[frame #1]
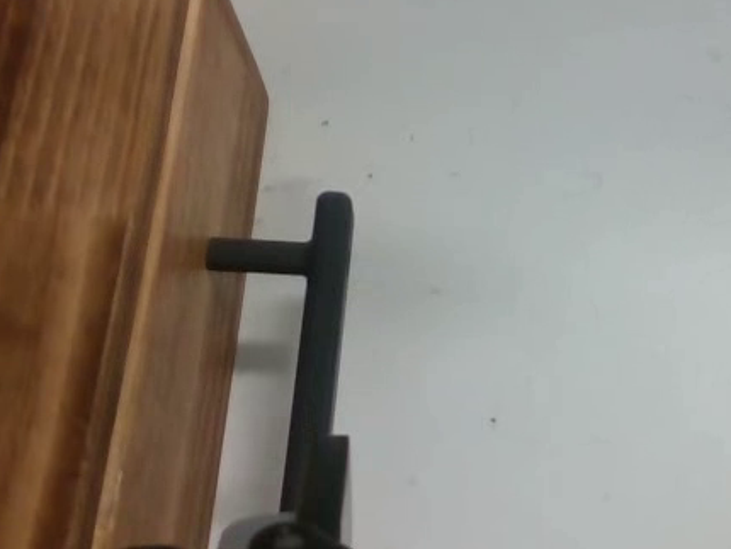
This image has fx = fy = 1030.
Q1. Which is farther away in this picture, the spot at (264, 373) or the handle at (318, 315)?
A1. The spot at (264, 373).

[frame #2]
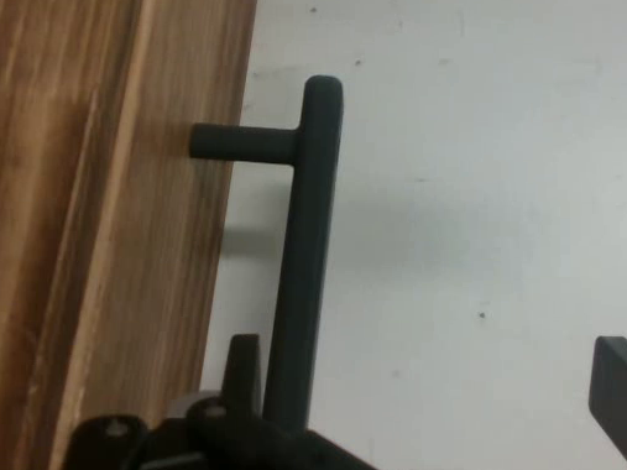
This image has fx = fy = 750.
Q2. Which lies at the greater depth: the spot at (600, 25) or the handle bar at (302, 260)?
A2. The spot at (600, 25).

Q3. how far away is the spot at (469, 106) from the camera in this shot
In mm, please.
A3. About 341 millimeters.

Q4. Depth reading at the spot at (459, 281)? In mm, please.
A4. About 321 millimeters.

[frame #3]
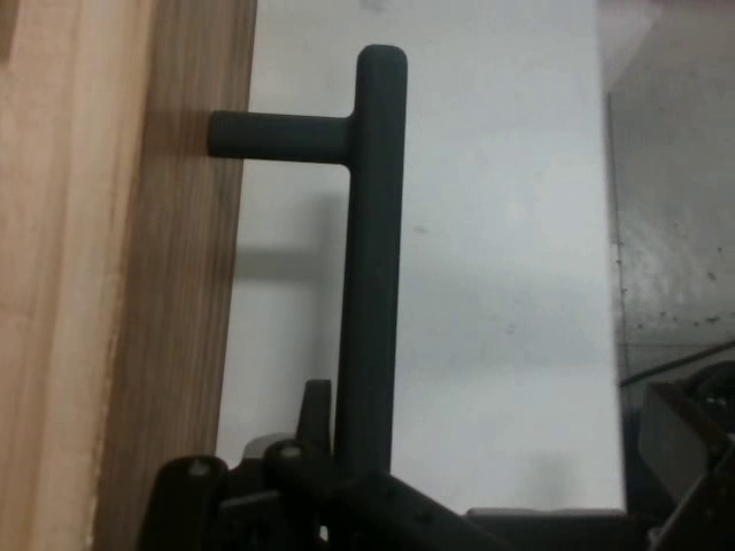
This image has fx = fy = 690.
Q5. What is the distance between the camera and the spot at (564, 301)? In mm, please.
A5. About 264 millimeters.

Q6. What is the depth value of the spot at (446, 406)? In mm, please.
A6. About 254 millimeters.

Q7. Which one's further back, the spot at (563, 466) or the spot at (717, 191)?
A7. The spot at (717, 191).

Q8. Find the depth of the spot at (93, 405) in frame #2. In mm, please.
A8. About 211 millimeters.

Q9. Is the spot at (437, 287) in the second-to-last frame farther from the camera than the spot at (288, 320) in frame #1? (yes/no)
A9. No.

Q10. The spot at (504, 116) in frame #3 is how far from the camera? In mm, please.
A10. About 278 millimeters.

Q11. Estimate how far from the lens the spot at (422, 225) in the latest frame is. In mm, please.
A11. About 269 millimeters.

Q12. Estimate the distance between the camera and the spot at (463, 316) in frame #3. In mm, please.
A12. About 261 millimeters.

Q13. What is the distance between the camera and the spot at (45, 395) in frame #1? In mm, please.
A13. About 317 millimeters.

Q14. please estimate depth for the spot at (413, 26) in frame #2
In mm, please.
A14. About 355 millimeters.

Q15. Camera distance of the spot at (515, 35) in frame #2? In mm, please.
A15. About 347 millimeters.

